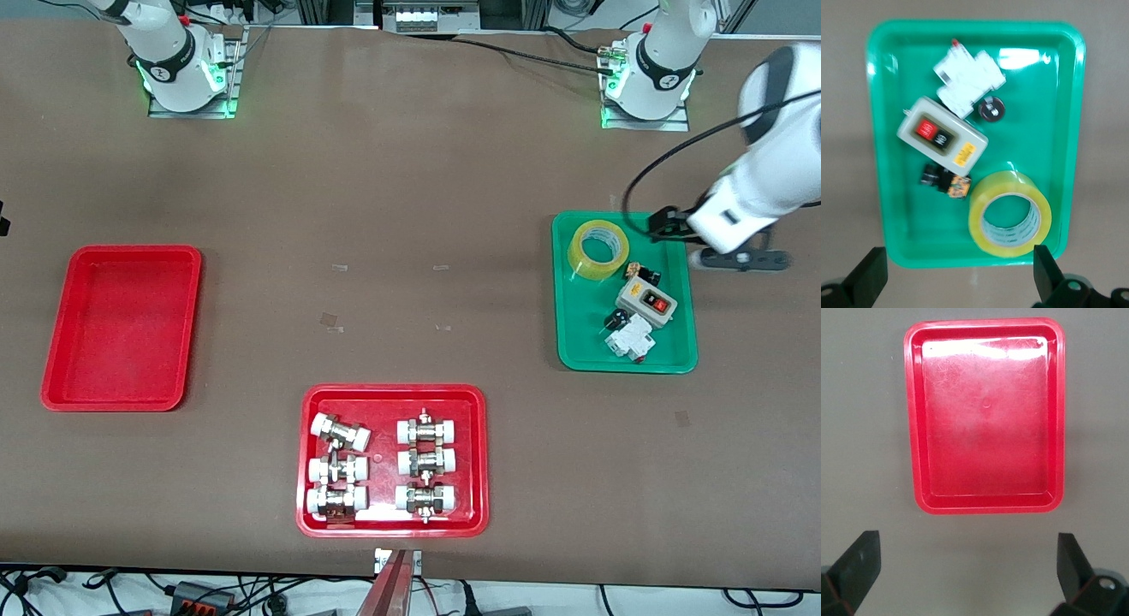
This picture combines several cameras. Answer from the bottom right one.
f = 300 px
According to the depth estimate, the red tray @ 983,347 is 52 cm from the camera.
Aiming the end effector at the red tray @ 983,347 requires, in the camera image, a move up.
